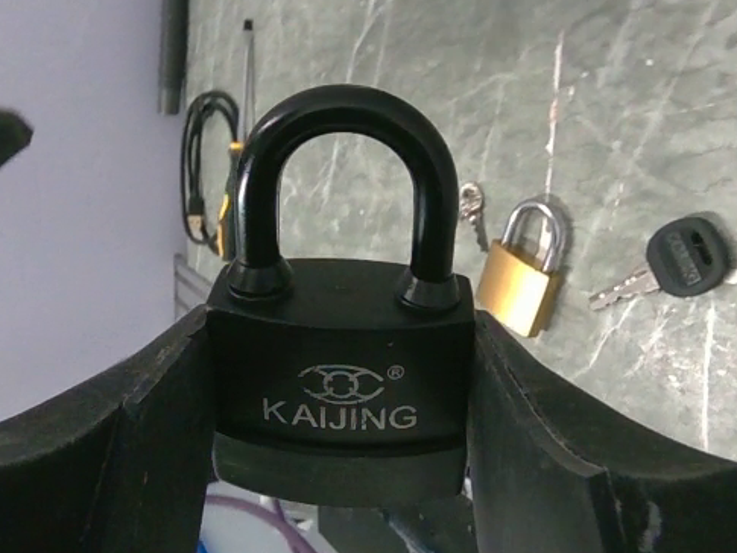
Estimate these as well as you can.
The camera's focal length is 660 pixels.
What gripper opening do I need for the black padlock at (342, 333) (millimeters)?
51
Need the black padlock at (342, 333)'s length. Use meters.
0.083
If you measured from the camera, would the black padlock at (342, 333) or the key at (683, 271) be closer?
black padlock
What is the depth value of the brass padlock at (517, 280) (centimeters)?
29.0
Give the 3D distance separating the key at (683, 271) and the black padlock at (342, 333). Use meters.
0.159
